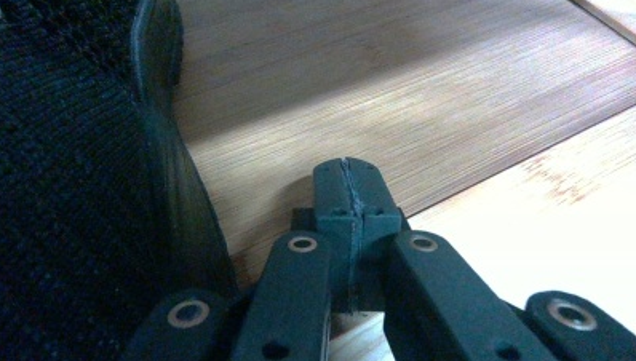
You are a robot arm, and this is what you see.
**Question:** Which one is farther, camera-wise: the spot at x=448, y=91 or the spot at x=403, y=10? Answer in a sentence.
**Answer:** Between the spot at x=448, y=91 and the spot at x=403, y=10, the more distant from the lens is the spot at x=403, y=10.

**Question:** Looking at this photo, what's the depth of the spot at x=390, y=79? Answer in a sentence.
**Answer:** Measured from the camera, the spot at x=390, y=79 is 14 cm away.

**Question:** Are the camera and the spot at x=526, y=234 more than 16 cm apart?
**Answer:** no

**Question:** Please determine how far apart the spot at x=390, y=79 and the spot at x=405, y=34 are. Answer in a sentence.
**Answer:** The Euclidean distance from the spot at x=390, y=79 to the spot at x=405, y=34 measures 3 cm.

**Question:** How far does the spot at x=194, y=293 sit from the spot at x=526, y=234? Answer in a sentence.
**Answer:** The distance separating the spot at x=526, y=234 and the spot at x=194, y=293 is roughly 10 cm.

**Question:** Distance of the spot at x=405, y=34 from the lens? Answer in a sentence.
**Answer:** The estimated depth of the spot at x=405, y=34 from the camera is 16 cm.

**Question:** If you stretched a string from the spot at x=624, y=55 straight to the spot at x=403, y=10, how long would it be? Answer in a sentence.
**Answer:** The segment joining the spot at x=624, y=55 and the spot at x=403, y=10 has a length of 10 cm.

